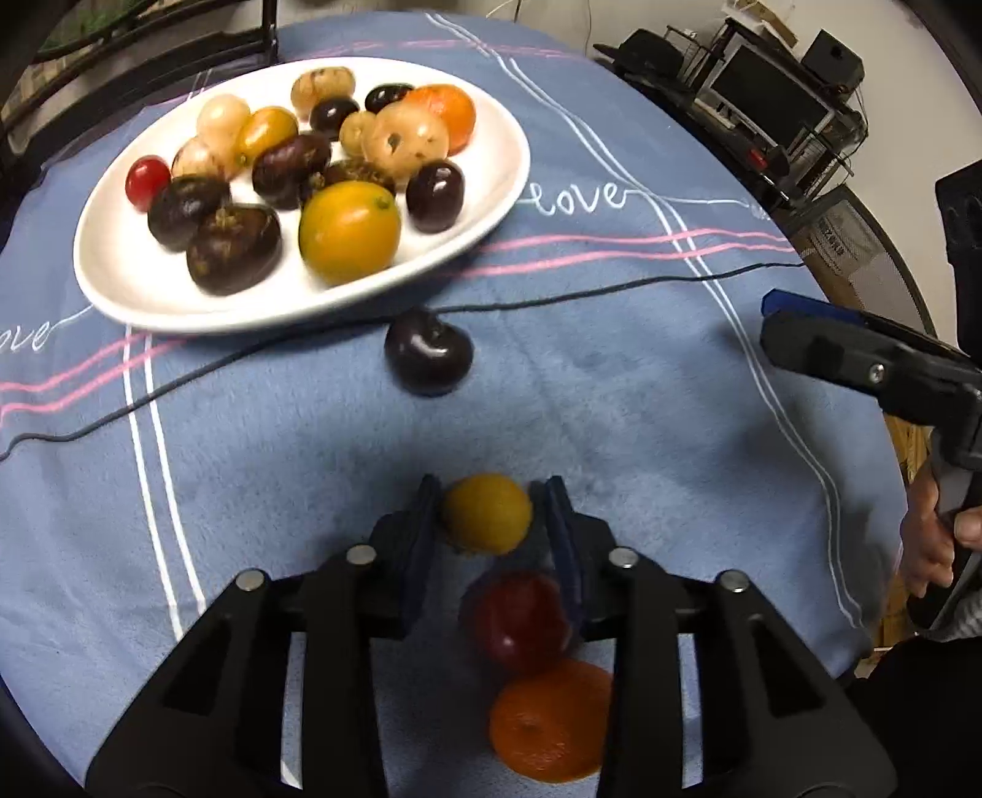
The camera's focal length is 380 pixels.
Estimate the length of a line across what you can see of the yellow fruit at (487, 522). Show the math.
Real size ≈ 2.6 cm
Endpoints: (487, 472), (487, 555)
Apparent size = 555 - 472 = 83 px
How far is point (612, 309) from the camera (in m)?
0.177
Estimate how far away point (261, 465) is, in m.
0.113
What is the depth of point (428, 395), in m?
0.139
